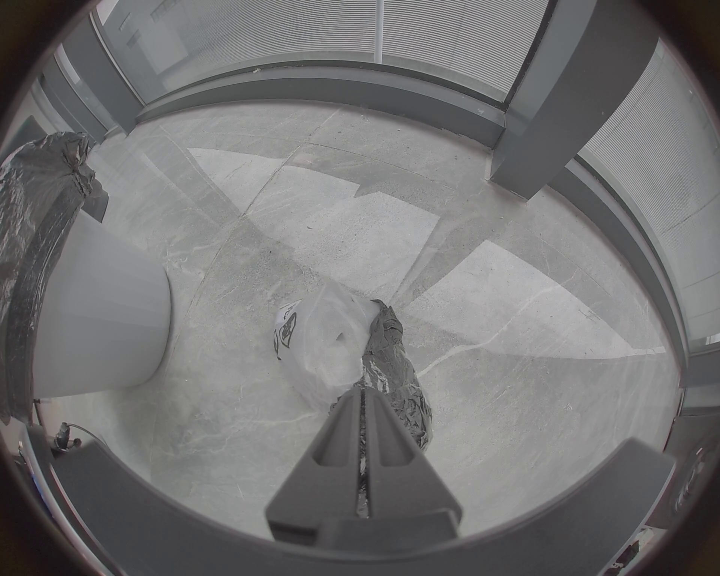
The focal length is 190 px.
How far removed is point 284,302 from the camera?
224mm

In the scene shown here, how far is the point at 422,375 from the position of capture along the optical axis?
201 mm
